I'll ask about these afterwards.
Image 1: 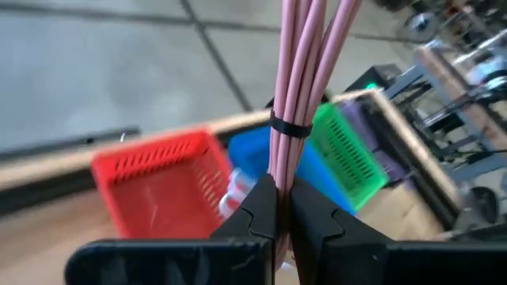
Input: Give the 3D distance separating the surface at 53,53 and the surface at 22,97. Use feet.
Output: ~1.0 feet
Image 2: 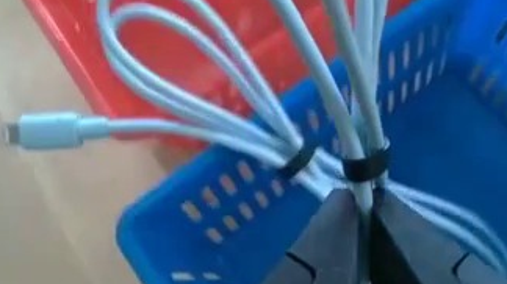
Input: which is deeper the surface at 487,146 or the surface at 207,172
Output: The surface at 487,146
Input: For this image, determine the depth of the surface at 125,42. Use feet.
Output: ~0.8 feet
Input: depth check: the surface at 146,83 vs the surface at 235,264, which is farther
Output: The surface at 235,264
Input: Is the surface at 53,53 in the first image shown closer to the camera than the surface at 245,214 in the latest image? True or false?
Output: False
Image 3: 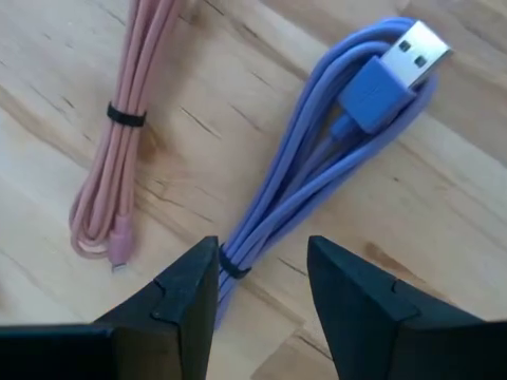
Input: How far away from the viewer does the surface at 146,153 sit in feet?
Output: ~0.5 feet
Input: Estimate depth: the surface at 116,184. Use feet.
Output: ~0.5 feet
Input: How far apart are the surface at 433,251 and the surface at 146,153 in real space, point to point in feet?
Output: ~0.4 feet
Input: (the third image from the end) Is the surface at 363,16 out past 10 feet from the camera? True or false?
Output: True
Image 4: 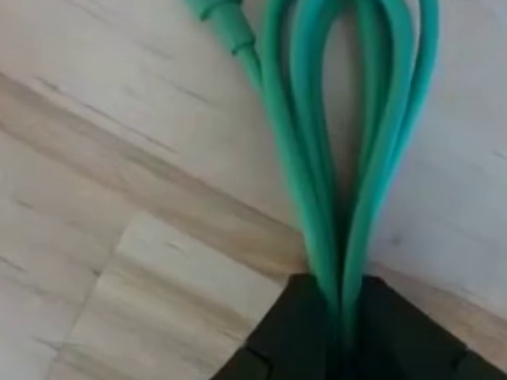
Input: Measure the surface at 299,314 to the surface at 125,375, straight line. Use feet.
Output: ~0.1 feet
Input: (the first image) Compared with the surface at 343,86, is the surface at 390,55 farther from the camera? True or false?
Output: True
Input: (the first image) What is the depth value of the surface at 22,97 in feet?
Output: ~3.6 feet
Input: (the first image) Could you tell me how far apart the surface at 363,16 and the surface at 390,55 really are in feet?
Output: ~2.6 feet
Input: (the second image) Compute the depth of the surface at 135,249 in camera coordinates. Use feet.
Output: ~0.5 feet
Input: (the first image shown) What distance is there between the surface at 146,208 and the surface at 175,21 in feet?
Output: ~6.4 feet
